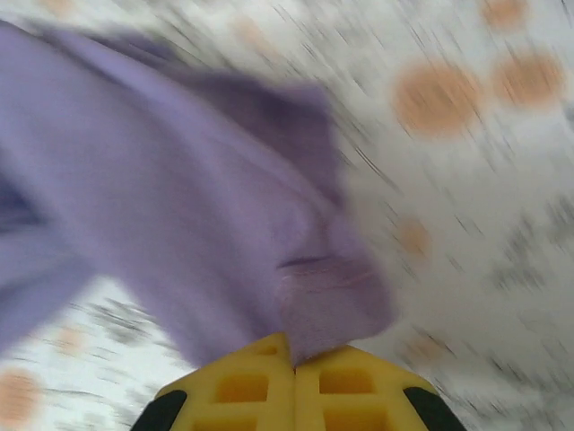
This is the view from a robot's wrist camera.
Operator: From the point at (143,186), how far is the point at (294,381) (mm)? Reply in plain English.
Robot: I get 128 mm.
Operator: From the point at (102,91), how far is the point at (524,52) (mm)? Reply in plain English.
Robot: I get 200 mm.
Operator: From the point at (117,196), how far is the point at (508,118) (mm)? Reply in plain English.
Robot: I get 182 mm.
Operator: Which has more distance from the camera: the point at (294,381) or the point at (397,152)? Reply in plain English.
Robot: The point at (397,152), I'd say.
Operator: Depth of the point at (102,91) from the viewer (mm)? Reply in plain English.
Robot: About 169 mm.
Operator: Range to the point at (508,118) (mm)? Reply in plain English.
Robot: 155 mm, roughly.
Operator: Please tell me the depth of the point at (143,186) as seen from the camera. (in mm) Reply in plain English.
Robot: Roughly 164 mm.
